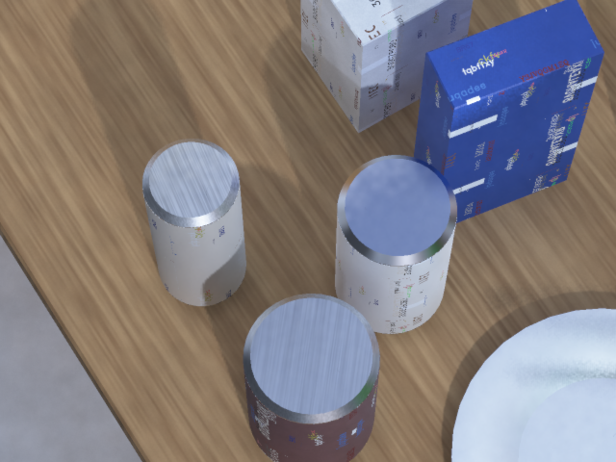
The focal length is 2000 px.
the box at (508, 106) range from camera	1087 mm
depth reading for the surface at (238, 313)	1202 mm
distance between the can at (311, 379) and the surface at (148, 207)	129 mm
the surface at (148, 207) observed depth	1089 mm
